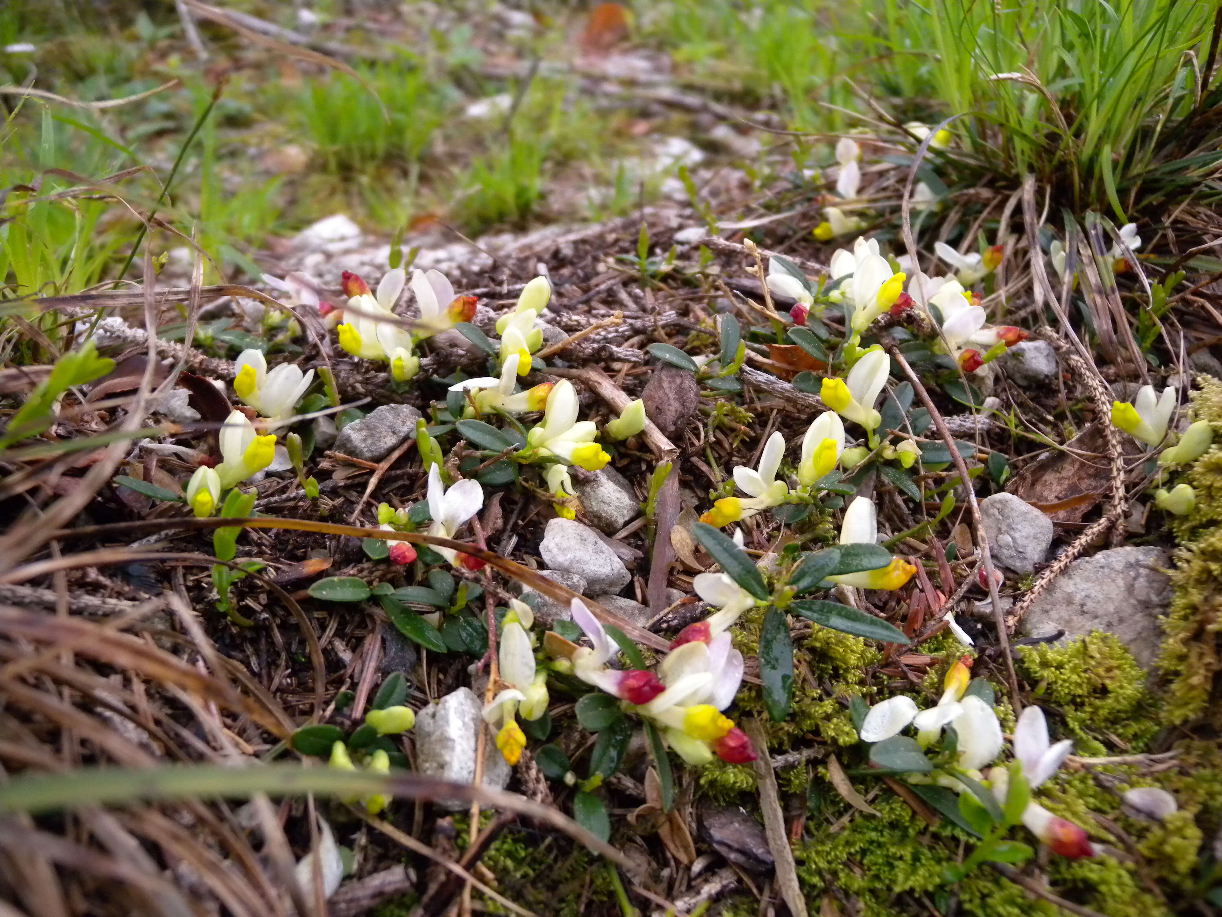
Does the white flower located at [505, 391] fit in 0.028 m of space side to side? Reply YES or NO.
YES
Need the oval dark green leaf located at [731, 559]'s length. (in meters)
0.018 m
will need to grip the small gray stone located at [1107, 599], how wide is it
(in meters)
0.029 m
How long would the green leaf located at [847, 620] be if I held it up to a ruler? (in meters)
0.022 m
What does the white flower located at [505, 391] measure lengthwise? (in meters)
0.020 m
